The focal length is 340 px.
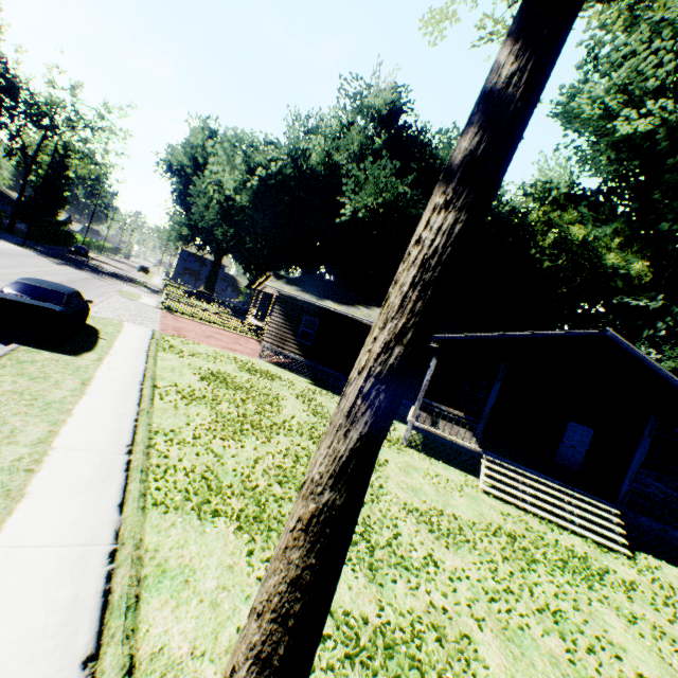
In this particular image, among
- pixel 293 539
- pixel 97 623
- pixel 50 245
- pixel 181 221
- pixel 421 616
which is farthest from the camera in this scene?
pixel 181 221

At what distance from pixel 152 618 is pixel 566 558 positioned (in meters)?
9.59

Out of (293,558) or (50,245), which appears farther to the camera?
(50,245)

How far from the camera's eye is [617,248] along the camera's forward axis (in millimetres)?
23922

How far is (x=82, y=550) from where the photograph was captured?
397cm

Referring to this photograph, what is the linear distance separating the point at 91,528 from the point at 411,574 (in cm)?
497

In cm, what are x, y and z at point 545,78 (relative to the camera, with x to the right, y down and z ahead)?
(152, -191, 249)

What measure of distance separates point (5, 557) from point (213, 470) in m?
3.31

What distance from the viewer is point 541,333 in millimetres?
12211

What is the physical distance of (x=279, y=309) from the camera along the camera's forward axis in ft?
69.3

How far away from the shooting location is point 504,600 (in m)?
6.09

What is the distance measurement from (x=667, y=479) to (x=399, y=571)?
1586 inches

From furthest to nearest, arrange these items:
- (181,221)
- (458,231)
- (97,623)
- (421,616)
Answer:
(181,221) → (421,616) → (97,623) → (458,231)

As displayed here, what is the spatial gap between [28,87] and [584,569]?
62.5 m

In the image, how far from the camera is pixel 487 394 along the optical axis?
17625mm

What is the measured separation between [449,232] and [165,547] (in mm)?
5208

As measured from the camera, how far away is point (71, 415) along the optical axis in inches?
266

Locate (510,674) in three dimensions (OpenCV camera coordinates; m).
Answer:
(2.30, 4.51, 4.56)

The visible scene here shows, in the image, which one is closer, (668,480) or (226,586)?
(226,586)

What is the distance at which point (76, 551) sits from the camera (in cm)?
394

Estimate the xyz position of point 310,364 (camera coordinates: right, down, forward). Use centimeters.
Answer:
(-169, 156, 2042)

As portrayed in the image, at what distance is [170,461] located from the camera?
661 centimetres

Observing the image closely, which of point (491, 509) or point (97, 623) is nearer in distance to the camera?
point (97, 623)
